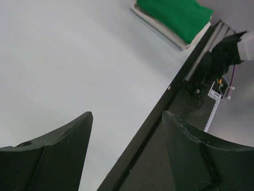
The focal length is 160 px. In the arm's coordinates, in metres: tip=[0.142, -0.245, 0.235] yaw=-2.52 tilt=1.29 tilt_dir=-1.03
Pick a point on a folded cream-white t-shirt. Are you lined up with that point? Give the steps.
Folded cream-white t-shirt: at (161, 27)
Going straight down, the gripper lands at: (102, 142)
Error right in the image ≈ 0.167 m
Error up in the image ≈ 0.364 m
Image right, in the arm's axes = (cos(yaw), sin(yaw)) = (cos(-2.52), sin(-2.52)) = (-0.813, -0.582)
Image up, in the arm's axes = (-sin(yaw), cos(yaw)) = (0.582, -0.813)
Move = error right × image right + error up × image up = 0.167 × (-0.813, -0.582) + 0.364 × (0.582, -0.813) = (0.076, -0.393) m
Goal = tip + move = (0.142, -0.245) + (0.076, -0.393) = (0.218, -0.638) m
Length of the move = √(0.076² + (-0.393)²) = 0.400 m
Lined up (within 0.02 m)? 0.400 ≥ 0.02, so no
